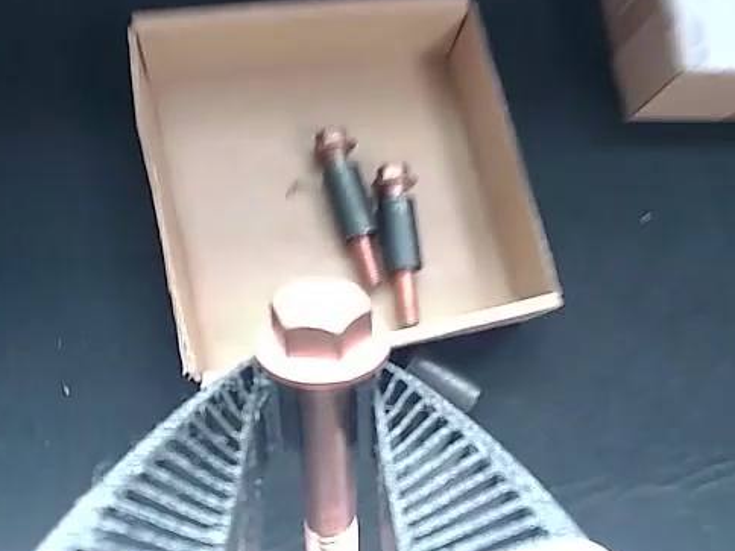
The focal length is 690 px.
spatial distance the surface at (571,448) to the surface at (213,481)	26.0 cm
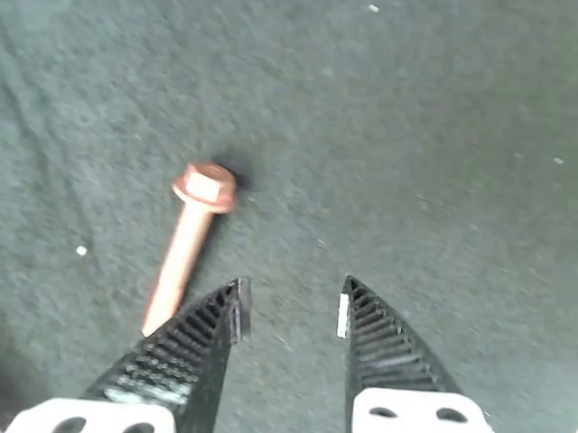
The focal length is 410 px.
spatial distance the surface at (264,404) to the surface at (291,318)	5.7 cm
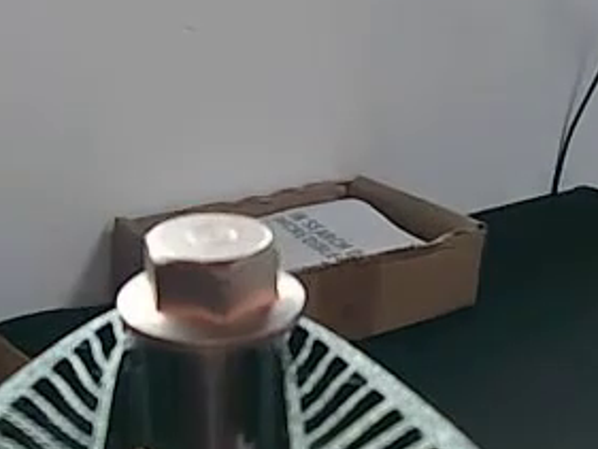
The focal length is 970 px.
spatial distance the surface at (484,420) to the surface at (467,396)	2.3 cm
